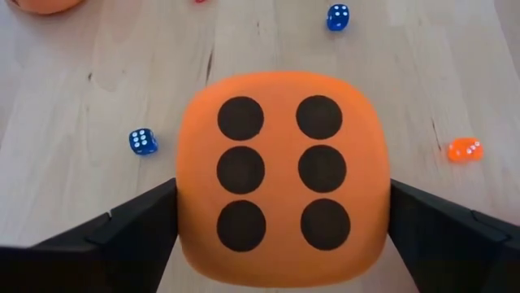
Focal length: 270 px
> For the orange die located at 465,150 to end up at the small blue die located at 143,142, does it shift right or left?
left
> From what you can see, is the small blue die located at 143,142 too wide to fit between fingers opened to 0.03 m? (Y/N)
N
